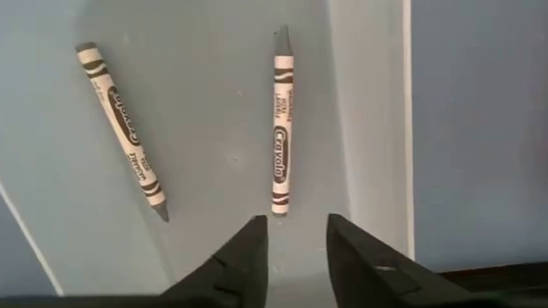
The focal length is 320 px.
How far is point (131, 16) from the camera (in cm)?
13.7
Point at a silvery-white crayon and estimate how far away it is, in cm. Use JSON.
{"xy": [91, 60], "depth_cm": 13.7}
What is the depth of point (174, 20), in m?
0.138
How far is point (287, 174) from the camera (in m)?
0.159
